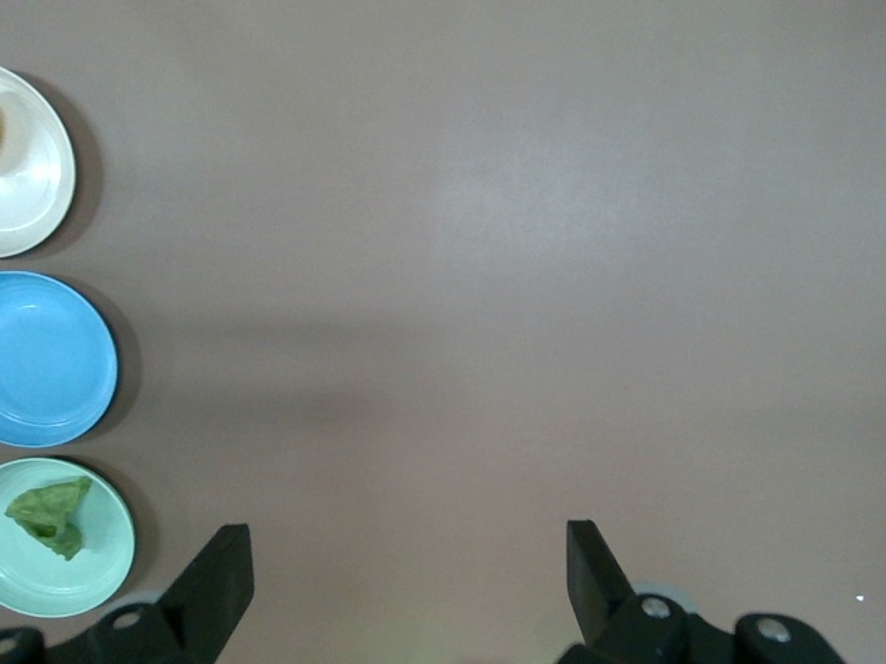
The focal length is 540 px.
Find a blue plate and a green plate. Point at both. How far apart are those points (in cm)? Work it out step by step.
Blue plate: pixel (57, 345), depth ≈ 59.8 cm
Green plate: pixel (44, 587), depth ≈ 63.8 cm
Gap in the image plane ≈ 29.5 cm
Depth gap = 63.8 - 59.8 = 4.0 cm
Distance = √(gap in the image plane² + depth gap²) = √(29.5² + 4.0²) = 29.8 cm
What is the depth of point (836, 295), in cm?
61.5
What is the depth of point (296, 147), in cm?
57.9
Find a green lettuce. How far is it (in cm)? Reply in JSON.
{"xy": [44, 511], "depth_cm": 57.9}
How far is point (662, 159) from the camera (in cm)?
58.8
